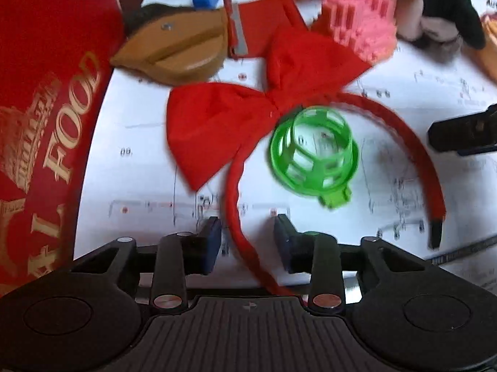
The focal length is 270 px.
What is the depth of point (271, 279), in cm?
15.2
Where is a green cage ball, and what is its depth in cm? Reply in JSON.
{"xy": [314, 153], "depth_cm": 19.3}
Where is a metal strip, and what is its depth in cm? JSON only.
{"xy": [238, 31], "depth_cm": 24.8}
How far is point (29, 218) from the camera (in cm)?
12.2
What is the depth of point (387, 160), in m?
0.19
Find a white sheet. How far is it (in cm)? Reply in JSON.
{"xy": [150, 143], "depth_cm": 20.2}
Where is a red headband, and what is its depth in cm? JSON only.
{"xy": [399, 133], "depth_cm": 19.4}
